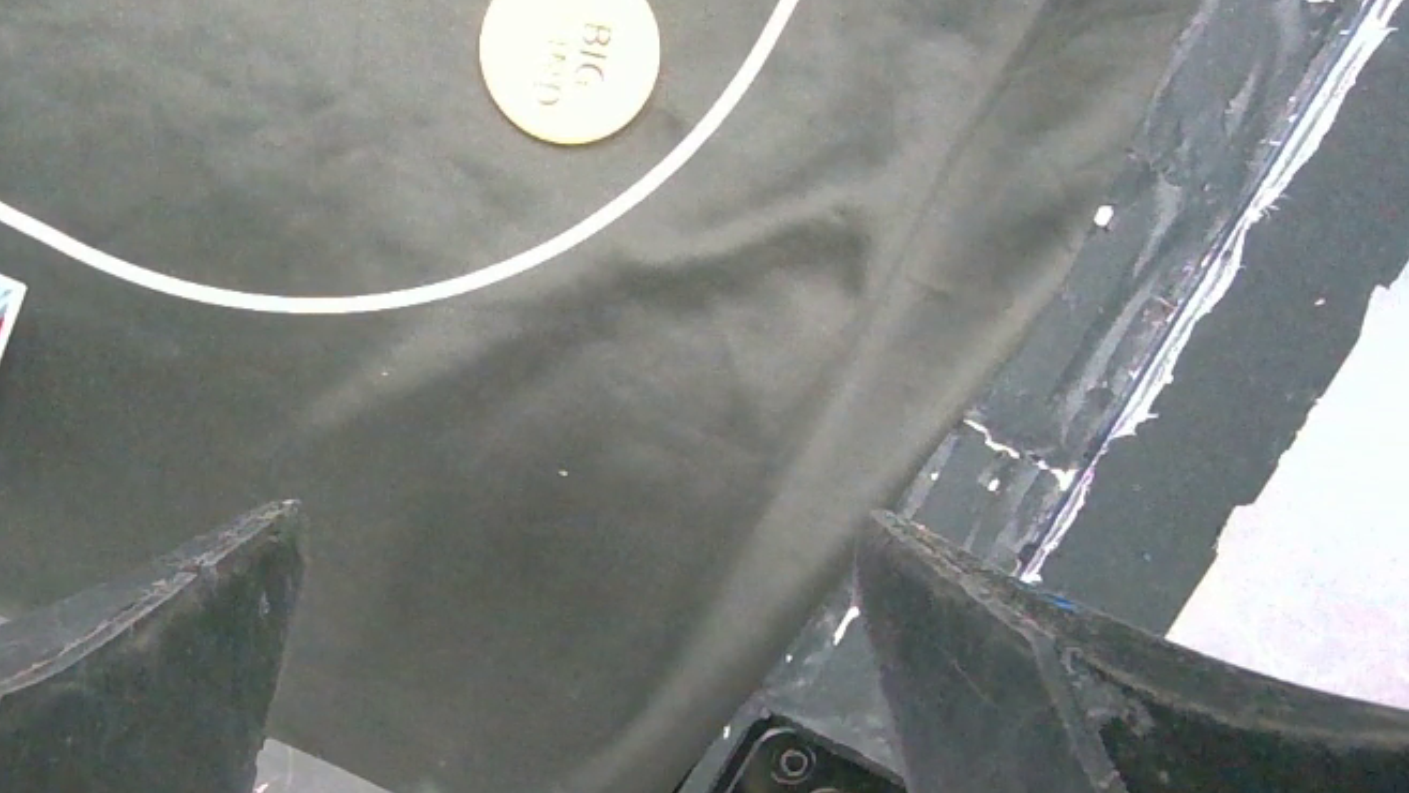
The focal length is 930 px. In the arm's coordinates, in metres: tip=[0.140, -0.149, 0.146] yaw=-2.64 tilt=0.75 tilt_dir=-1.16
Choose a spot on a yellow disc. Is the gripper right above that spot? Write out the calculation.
Yellow disc: pixel (566, 22)
Where the gripper would land: (544, 419)
Offset right in the picture: about 0.007 m
Offset up in the picture: about 0.114 m
Picture right, in the arm's axes = (cos(yaw), sin(yaw)) = (cos(-2.64), sin(-2.64)) = (-0.877, -0.481)
Picture up, in the arm's axes = (-sin(yaw), cos(yaw)) = (0.481, -0.877)
Move = offset right * picture right + offset up * picture up = 0.007 * (-0.877, -0.481) + 0.114 * (0.481, -0.877) = (0.049, -0.103) m
Target = tip + move = (0.140, -0.149) + (0.049, -0.103) = (0.189, -0.252) m
Distance to move = sqrt(0.049^2 + (-0.103)^2) = 0.114 m
Lined up (within 0.02 m)? 0.114 >= 0.02, so no
